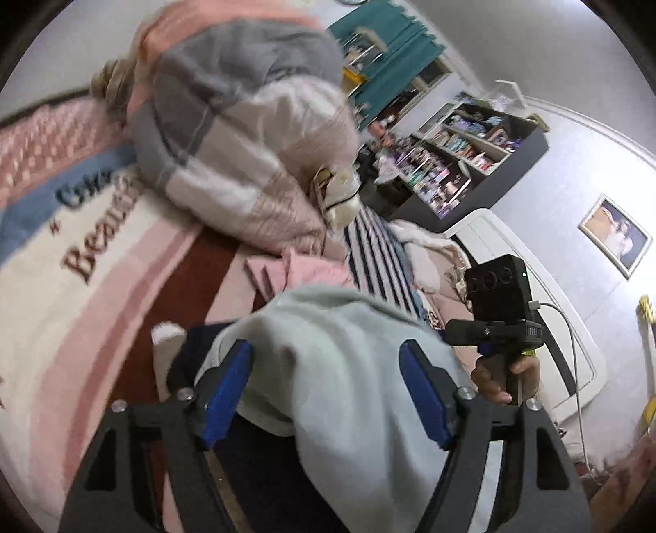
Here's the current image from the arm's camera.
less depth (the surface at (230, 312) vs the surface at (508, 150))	The surface at (230, 312).
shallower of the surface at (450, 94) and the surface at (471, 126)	The surface at (471, 126).
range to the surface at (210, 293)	0.33 m.
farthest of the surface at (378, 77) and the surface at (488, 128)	The surface at (378, 77).
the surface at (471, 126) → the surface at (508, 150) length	0.64 m.
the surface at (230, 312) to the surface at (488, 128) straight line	2.45 m.
